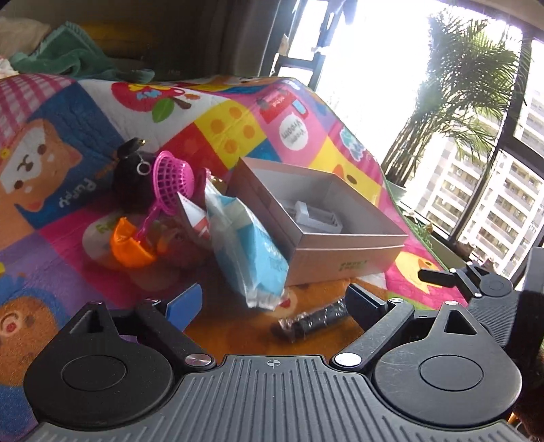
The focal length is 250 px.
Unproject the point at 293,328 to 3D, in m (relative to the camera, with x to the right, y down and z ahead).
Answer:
(0.017, 0.088, 0.206)

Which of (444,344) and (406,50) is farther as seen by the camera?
(406,50)

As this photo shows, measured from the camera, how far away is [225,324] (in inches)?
7.90

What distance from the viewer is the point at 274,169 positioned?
40.3 cm

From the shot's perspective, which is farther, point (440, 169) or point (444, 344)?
point (440, 169)

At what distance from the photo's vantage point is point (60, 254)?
0.186 meters

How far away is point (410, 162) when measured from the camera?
1.603 metres

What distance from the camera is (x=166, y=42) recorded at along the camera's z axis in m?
0.704

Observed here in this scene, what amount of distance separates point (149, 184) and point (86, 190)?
0.114m

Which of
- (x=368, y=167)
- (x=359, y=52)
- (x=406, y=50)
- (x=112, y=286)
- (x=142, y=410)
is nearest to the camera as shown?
(x=142, y=410)

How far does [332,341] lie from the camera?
21.7 centimetres

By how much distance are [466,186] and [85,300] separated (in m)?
2.224

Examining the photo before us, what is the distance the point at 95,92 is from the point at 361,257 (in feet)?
1.466

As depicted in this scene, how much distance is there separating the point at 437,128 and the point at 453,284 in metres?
1.751

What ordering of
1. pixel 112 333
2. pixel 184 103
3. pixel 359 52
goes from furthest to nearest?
pixel 359 52
pixel 184 103
pixel 112 333

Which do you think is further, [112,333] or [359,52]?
[359,52]

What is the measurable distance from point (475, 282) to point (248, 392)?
0.935 feet

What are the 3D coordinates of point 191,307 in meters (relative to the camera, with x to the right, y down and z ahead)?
(-0.042, 0.042, 0.121)

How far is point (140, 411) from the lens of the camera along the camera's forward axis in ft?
0.127

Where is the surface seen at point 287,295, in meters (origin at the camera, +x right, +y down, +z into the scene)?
(0.014, 0.071, 0.254)

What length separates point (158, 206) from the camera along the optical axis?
268 mm

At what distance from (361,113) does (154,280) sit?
2.513m

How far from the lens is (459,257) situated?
154.7cm
